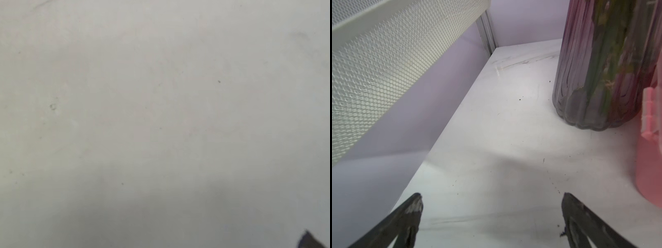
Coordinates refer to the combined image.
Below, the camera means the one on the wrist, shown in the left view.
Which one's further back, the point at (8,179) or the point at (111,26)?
the point at (111,26)
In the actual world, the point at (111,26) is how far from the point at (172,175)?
around 10.6 centimetres
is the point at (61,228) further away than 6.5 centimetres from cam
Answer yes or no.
yes
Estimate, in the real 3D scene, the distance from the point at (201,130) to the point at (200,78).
around 3.3 centimetres
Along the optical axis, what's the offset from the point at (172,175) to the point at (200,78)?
around 3.3 centimetres
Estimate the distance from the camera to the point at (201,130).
around 18.0 centimetres
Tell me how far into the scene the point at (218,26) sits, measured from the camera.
around 22.5 centimetres
